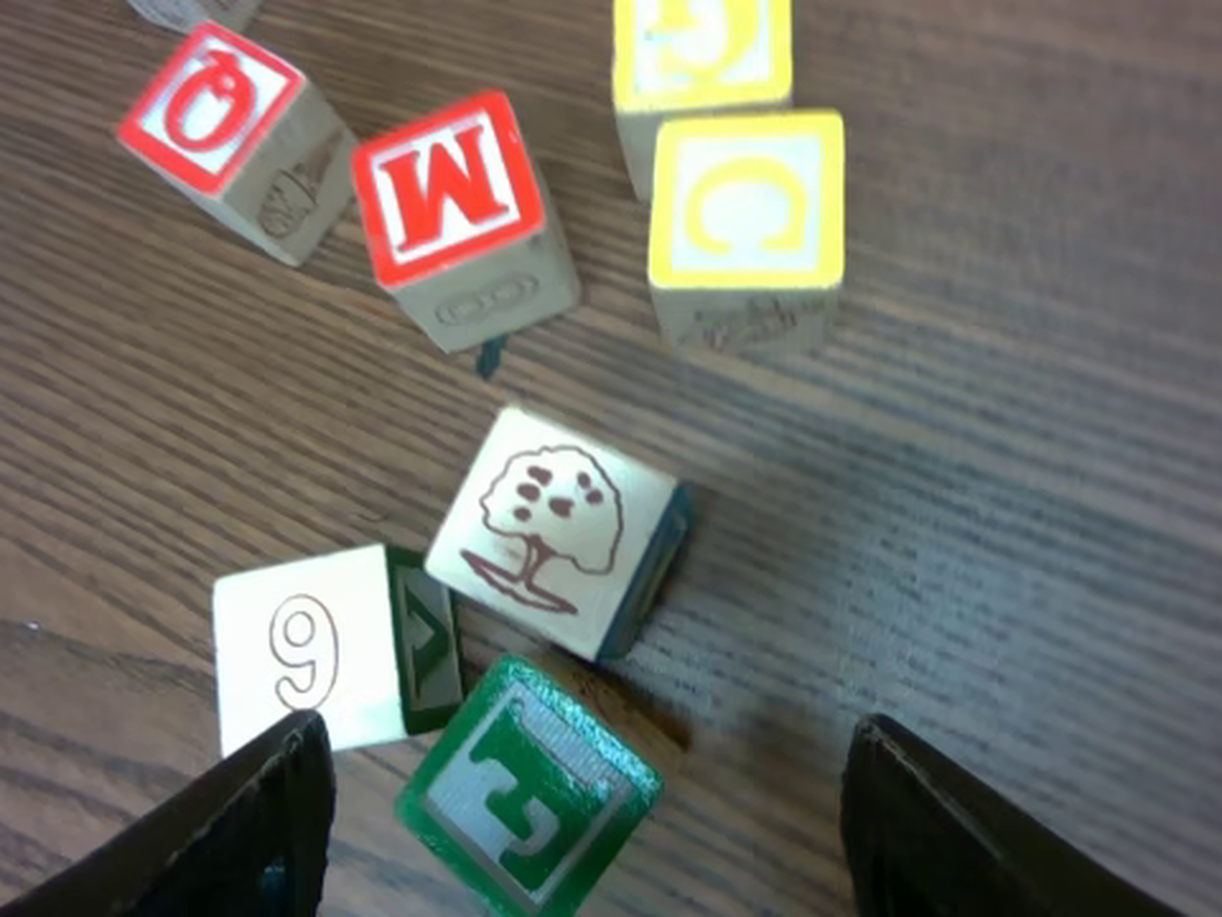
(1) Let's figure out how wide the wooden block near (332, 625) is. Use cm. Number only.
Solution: 3.9
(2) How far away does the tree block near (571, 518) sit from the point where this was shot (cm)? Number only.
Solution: 12.3
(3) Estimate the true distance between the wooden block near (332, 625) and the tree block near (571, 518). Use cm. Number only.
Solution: 4.1
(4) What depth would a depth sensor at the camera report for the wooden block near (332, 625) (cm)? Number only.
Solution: 12.7
